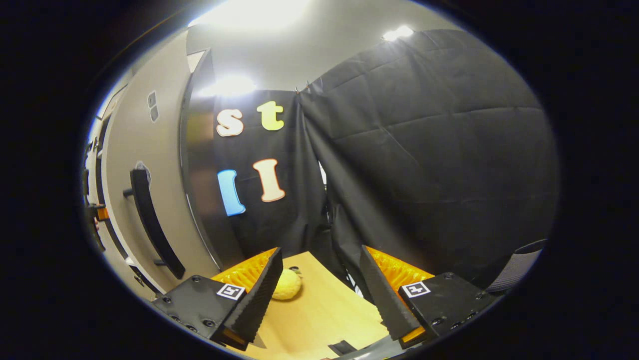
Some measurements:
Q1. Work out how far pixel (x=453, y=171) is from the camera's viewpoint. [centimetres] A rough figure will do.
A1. Close to 43 centimetres.

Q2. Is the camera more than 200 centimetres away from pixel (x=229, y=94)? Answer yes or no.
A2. No

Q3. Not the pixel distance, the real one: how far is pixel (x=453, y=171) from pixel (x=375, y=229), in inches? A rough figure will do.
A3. Best guess: 19 inches.

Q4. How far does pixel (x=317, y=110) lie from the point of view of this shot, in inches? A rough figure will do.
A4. Maybe 40 inches.

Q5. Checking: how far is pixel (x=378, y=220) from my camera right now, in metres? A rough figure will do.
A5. Around 0.75 metres.

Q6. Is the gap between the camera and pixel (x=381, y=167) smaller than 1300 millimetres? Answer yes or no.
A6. Yes

